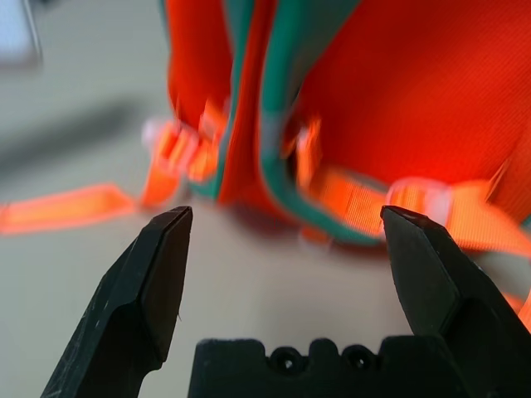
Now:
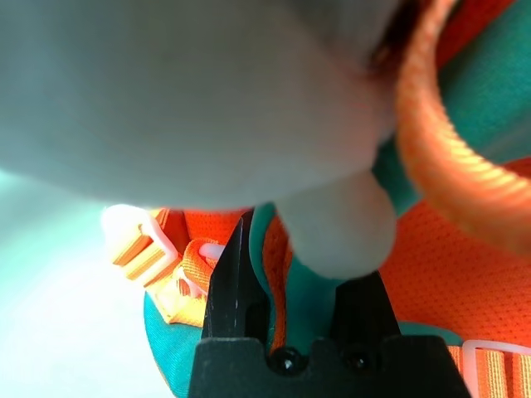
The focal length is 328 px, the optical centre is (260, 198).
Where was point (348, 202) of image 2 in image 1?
out of view
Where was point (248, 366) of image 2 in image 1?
on the gripper
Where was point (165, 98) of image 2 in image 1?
out of view
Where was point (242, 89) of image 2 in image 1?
out of view
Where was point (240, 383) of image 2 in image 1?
on the gripper
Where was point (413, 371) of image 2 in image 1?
on the gripper
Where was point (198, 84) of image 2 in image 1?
out of view
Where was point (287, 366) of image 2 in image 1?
on the gripper
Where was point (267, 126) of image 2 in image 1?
out of view
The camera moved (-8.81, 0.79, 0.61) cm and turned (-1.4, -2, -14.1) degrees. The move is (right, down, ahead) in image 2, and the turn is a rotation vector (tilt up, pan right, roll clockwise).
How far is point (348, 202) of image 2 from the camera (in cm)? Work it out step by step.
Same point in image 1: out of view, so can't triangulate
Depth by eye ≈ 6.6 cm
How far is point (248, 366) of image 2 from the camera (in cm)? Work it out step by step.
Same point in image 1: it moves with the camera, so can't triangulate
Depth by eye ≈ 6.0 cm
